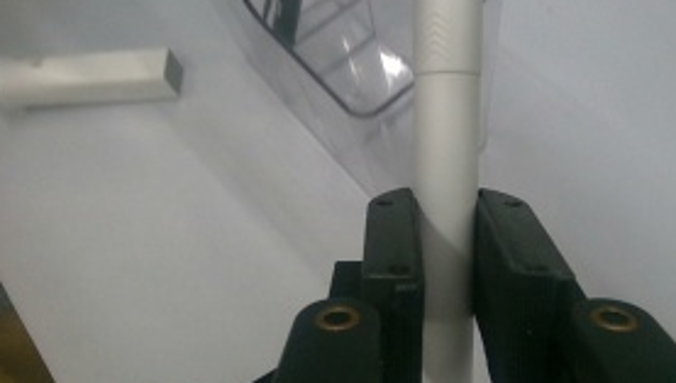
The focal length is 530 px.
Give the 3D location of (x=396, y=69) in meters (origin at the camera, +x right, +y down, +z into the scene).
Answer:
(0.030, -0.061, 0.263)

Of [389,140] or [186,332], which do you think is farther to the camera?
[186,332]

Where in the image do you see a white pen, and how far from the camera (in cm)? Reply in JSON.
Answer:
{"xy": [450, 91], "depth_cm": 7.8}

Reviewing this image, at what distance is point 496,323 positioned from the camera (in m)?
0.076

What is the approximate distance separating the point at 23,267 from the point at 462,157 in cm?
24.7

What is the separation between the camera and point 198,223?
0.823ft

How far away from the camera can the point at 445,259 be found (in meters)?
0.089

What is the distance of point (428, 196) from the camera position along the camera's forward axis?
0.085 m

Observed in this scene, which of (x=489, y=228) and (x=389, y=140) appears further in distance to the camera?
(x=389, y=140)

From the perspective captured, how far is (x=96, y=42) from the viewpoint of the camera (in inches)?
12.06

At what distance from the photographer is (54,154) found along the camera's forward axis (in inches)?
11.08

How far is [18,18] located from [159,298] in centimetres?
19.9

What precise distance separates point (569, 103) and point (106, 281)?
228 millimetres

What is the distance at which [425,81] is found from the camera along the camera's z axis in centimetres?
7.9

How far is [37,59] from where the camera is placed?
0.280 meters

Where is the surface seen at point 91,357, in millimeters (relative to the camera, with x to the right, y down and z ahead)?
(-105, 71, 236)

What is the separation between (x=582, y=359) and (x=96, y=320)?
0.228m

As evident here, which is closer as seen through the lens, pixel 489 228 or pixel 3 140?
pixel 489 228
